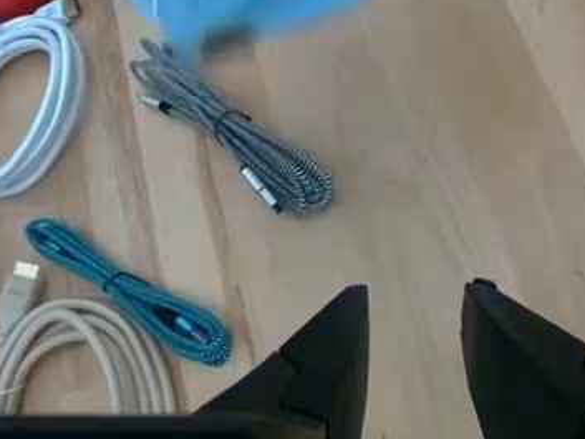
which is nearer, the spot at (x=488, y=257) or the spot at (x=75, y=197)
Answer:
The spot at (x=488, y=257)
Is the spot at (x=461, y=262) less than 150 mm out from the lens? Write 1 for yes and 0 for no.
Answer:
0
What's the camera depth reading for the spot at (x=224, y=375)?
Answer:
295 mm
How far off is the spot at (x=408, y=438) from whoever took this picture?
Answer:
243 mm
